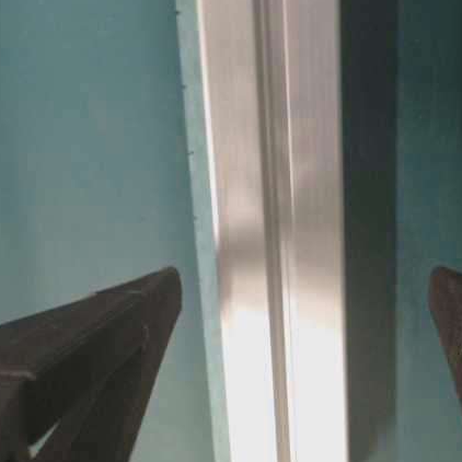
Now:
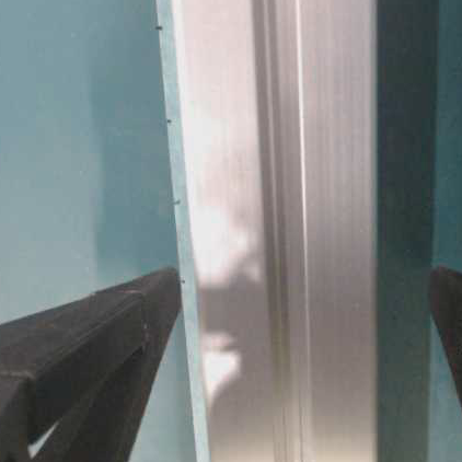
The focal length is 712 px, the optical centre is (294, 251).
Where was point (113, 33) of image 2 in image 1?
[140, 15]
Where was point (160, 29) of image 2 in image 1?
[178, 13]
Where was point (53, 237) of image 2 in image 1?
[91, 181]
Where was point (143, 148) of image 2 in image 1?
[164, 107]
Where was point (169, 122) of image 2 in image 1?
[184, 86]
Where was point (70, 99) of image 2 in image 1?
[106, 68]
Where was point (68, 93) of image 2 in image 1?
[104, 63]
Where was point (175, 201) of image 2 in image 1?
[189, 151]
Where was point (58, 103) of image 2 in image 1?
[96, 71]
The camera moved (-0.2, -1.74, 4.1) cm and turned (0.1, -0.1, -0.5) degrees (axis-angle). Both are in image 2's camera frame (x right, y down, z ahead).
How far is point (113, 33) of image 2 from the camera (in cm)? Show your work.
Same point in image 1: (140, 15)
Lens distortion: small
With the camera's turn undone = (140, 15) rotated by (-0.1, 0.1, 0.5) degrees = (143, 15)
Parallax in x = 143 - 113 = 30 px
Pixels from centre = 143 - 294 = -151 px
Depth = (focal length × move right - pixels from centre × move ahead) / parallax = (712 × (-0.2) - (-151) × 4.1) / 30 = (-142.4 - (-619.1)) / 30 = 476.7 / 30 = 15.9 cm
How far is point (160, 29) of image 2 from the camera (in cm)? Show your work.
Same point in image 1: (178, 13)
Lens distortion: small
With the camera's turn undone = (178, 13) rotated by (-0.1, 0.1, 0.5) degrees = (181, 13)
Parallax in x = 181 - 160 = 21 px
Pixels from centre = 181 - 294 = -113 px
Depth = (focal length × move right - pixels from centre × move ahead) / parallax = (712 × (-0.2) - (-113) × 4.1) / 21 = (-142.4 - (-463.3)) / 21 = 320.9 / 21 = 15.3 cm
